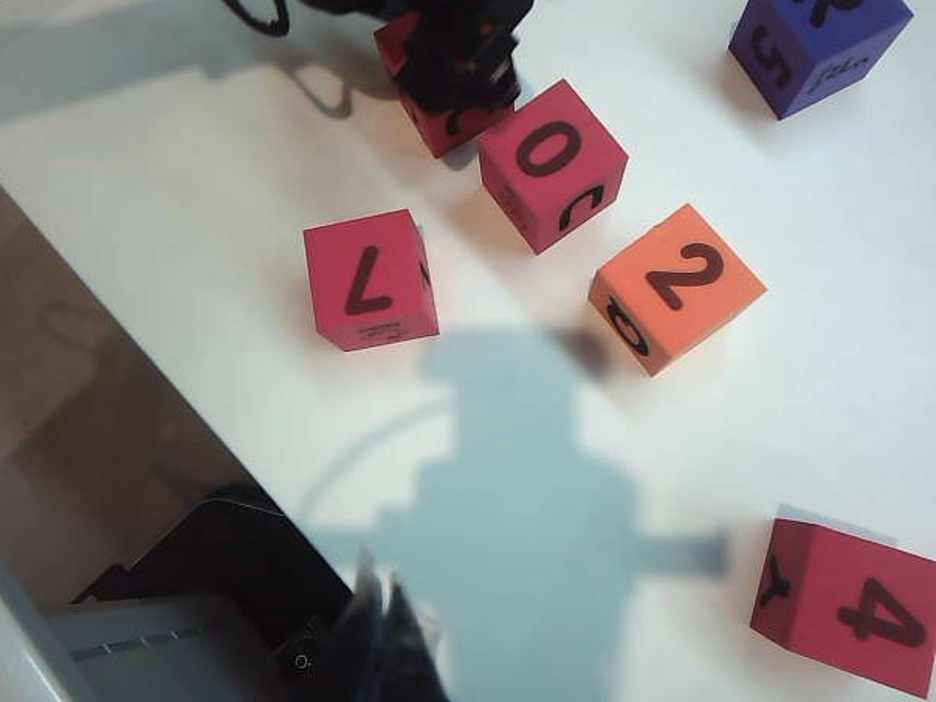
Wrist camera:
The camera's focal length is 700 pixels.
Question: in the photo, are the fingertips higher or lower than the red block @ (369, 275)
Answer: lower

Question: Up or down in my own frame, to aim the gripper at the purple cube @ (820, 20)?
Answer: up

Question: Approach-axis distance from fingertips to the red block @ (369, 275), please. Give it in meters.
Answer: 0.222 m

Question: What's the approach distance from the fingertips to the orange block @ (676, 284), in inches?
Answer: 8.2 in

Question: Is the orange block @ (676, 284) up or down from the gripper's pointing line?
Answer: down

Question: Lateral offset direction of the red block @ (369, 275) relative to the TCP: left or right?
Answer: left

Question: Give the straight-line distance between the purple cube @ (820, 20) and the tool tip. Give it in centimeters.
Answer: 33.8 cm

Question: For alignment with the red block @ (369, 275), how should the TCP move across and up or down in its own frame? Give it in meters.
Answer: 0.032 m to the left, 0.065 m down

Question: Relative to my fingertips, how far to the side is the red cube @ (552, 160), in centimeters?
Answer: 5.1 cm to the right

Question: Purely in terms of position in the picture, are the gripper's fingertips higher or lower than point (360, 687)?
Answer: higher

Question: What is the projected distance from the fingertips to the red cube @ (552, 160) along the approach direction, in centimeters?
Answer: 25.3 cm

